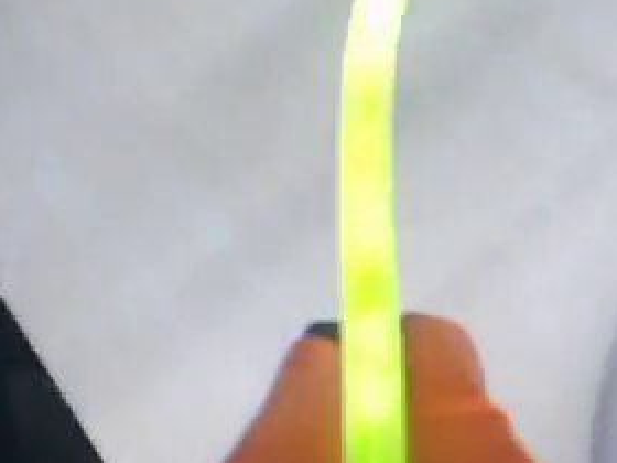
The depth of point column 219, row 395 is 40.7 cm.
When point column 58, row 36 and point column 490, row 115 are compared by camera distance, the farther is point column 58, row 36.
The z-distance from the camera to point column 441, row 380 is 10.1 cm.
